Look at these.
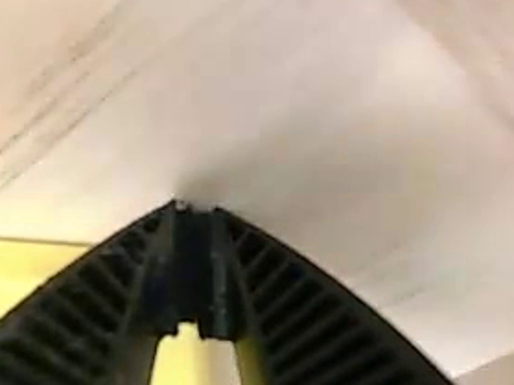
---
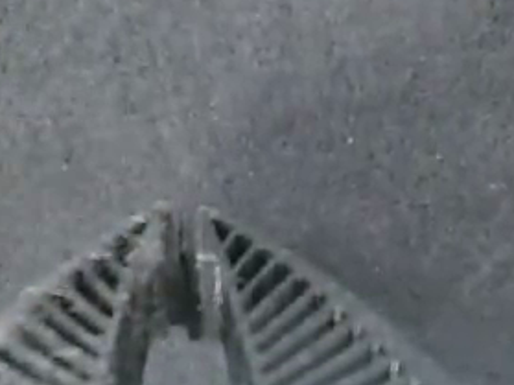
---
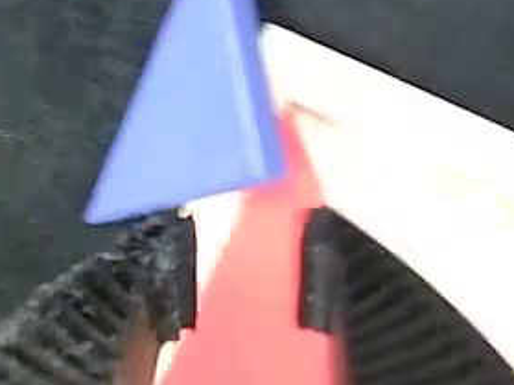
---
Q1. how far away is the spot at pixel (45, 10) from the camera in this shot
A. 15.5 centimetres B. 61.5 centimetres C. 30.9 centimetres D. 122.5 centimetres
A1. A. 15.5 centimetres

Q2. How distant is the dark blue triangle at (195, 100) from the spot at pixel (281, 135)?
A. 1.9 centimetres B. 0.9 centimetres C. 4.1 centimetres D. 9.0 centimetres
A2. A. 1.9 centimetres

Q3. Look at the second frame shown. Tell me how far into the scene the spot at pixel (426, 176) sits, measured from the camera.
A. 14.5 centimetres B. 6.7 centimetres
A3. A. 14.5 centimetres

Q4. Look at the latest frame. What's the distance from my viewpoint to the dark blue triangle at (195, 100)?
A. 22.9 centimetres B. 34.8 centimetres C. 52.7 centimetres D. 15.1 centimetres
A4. D. 15.1 centimetres

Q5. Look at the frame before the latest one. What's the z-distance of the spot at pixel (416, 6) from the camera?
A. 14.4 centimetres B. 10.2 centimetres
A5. A. 14.4 centimetres

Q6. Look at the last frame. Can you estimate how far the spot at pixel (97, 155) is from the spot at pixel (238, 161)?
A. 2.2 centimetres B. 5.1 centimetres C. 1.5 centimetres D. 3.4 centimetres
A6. D. 3.4 centimetres

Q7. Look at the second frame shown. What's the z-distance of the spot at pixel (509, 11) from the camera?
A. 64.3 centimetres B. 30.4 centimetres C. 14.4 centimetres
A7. C. 14.4 centimetres

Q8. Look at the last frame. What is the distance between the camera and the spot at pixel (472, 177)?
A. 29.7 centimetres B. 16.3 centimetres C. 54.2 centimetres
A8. B. 16.3 centimetres

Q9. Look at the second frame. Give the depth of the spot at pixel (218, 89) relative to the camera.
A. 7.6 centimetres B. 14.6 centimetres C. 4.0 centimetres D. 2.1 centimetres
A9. B. 14.6 centimetres

